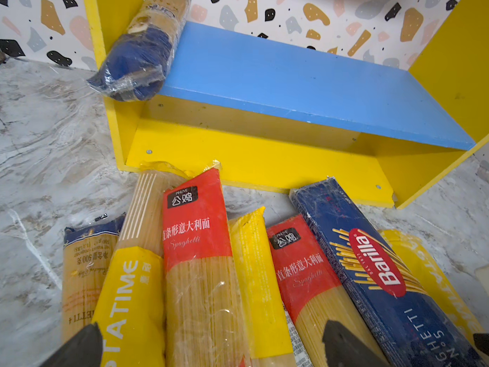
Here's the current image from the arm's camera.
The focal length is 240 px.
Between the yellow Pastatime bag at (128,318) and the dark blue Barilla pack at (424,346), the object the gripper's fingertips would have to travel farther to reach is the dark blue Barilla pack.
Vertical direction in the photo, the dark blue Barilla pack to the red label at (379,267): up.
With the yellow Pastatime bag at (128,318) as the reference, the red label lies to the right in the picture.
